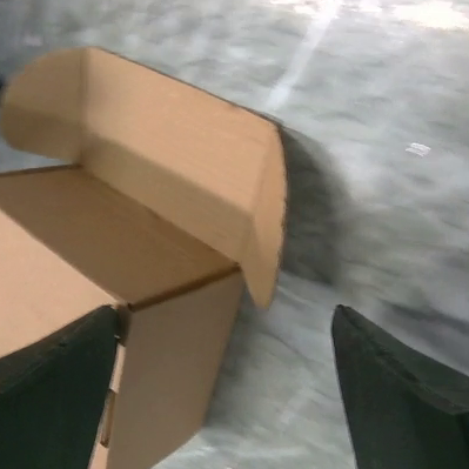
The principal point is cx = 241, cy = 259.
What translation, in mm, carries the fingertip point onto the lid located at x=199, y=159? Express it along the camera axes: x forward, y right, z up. (38, -11, 59)
